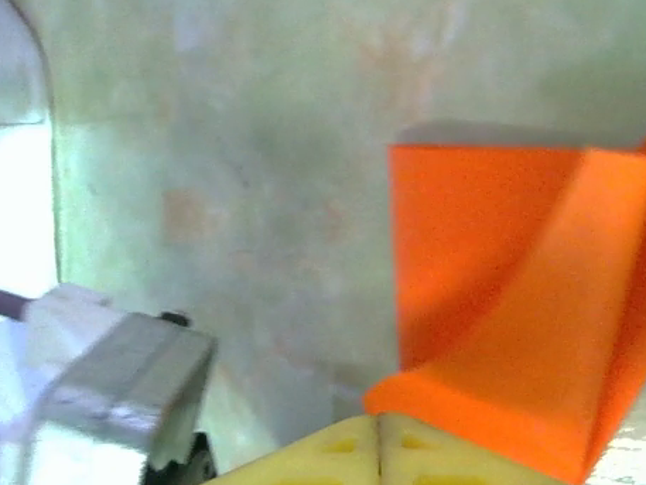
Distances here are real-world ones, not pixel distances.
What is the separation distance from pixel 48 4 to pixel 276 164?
0.260 metres

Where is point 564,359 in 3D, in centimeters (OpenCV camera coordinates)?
(5.0, 2.4, 11.1)

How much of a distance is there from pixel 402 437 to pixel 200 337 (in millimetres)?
73

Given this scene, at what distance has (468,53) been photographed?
0.386 feet

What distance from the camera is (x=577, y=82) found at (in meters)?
0.100

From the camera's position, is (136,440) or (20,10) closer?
(136,440)

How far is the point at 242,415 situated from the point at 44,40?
0.944ft

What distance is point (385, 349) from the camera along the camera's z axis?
16.1 centimetres

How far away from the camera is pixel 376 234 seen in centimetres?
15.4

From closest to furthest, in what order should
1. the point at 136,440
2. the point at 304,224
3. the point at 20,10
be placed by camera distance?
the point at 136,440, the point at 304,224, the point at 20,10

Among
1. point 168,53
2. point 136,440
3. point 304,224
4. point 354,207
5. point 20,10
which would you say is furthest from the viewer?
point 20,10

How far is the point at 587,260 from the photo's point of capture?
102 millimetres

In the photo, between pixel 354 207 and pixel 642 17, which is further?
pixel 354 207

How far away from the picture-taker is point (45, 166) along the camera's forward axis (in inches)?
16.40

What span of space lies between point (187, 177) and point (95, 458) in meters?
0.146

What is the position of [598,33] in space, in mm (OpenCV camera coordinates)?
(50, -38, 95)

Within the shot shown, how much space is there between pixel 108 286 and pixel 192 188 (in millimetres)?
166

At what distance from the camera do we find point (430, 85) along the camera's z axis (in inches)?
5.03

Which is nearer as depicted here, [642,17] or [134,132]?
[642,17]

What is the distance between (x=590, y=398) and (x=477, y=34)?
0.080 m

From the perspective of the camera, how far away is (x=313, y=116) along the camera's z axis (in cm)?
16.5

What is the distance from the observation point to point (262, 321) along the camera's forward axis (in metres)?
0.216

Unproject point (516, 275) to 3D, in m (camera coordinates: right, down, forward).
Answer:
(0.042, 0.007, 0.115)
